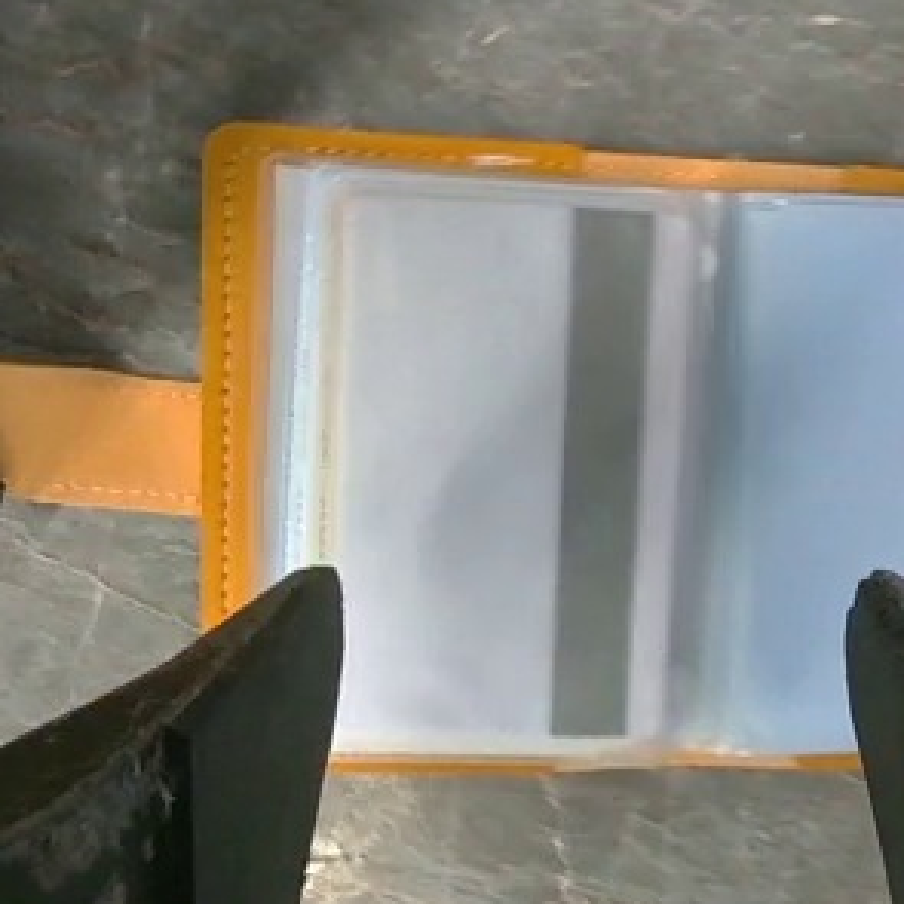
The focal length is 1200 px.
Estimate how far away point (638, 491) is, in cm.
19.8
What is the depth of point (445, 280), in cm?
19.3
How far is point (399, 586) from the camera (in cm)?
19.8
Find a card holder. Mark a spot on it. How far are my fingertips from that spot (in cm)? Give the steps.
Where the fingertips would meet: at (590, 600), depth: about 14.9 cm
Card holder: at (675, 470), depth: about 19.8 cm
Ahead = object depth - fingertip depth = 19.8 - 14.9 = 4.9 cm
Right of the fingertips: about 1.3 cm
Down from the fingertips: about -1.6 cm
Straight-line distance = sqrt(ahead^2 + right^2 + down^2) = sqrt(4.9^2 + 1.3^2 + (-1.6)^2) = 5.3 cm
